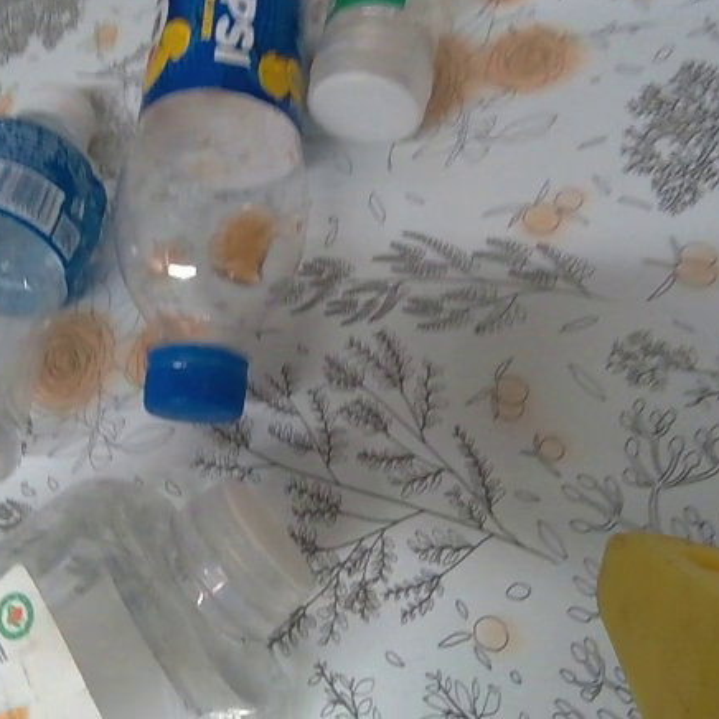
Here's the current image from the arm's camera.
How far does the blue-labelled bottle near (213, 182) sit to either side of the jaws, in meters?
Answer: Left: 0.017 meters.
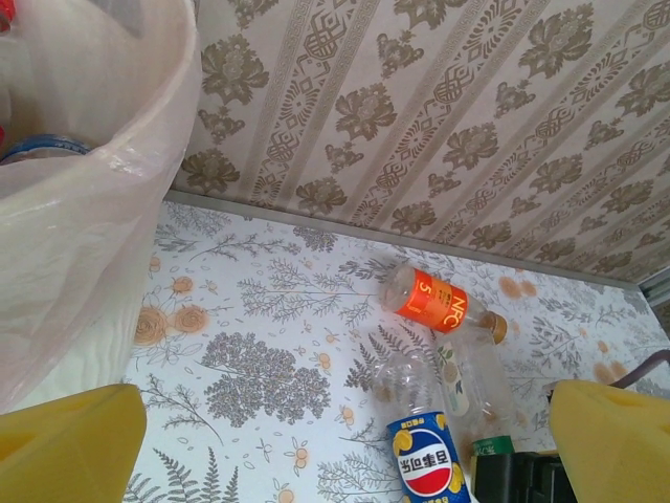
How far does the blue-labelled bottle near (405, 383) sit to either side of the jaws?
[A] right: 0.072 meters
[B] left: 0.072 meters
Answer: A
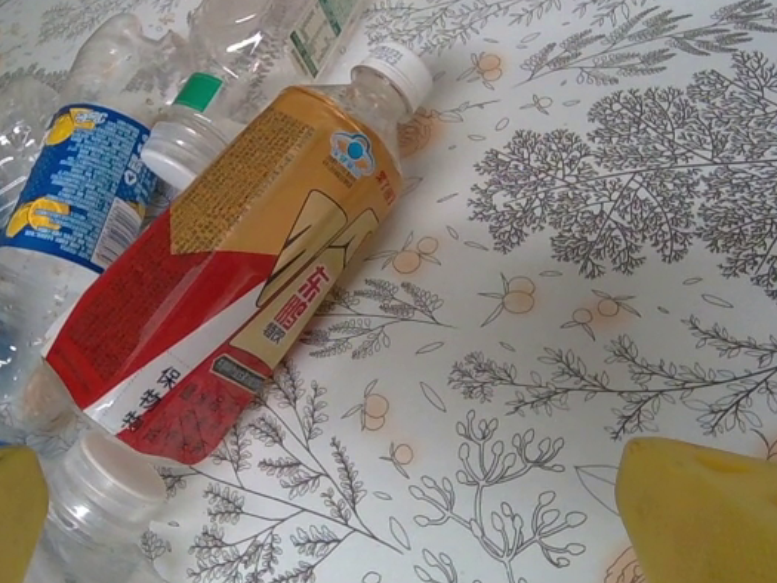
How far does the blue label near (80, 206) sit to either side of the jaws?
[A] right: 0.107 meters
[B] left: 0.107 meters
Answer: B
